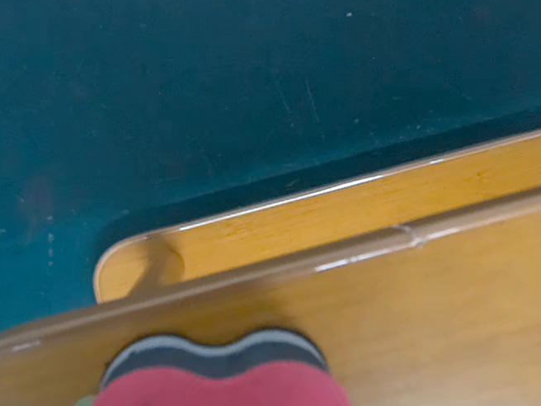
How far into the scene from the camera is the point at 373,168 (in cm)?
23.7

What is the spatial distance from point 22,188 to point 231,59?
0.327 feet

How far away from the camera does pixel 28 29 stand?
222mm

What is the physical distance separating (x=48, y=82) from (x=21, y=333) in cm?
15.7

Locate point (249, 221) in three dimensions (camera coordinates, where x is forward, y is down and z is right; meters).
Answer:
(0.231, 0.008, -0.010)

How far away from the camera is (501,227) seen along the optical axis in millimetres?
96

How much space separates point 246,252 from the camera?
231 millimetres

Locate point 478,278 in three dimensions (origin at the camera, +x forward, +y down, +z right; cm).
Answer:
(9.6, 1.2, 3.5)

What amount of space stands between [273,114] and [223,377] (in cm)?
16.9

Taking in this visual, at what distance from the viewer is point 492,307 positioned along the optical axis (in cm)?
9.7

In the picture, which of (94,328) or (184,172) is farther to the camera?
(184,172)

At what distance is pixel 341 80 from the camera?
234 millimetres

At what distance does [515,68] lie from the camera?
241 mm

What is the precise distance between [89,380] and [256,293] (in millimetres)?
32

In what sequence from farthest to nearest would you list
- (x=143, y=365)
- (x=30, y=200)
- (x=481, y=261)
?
1. (x=30, y=200)
2. (x=481, y=261)
3. (x=143, y=365)

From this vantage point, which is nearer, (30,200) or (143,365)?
(143,365)

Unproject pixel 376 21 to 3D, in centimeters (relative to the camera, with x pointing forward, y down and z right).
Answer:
(23.5, -6.9, 4.2)

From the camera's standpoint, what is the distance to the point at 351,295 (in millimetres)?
94

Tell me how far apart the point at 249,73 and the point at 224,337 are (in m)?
0.156

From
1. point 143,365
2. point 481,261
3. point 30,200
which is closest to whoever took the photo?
point 143,365

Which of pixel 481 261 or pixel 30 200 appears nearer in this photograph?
pixel 481 261

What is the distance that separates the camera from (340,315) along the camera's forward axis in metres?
0.094
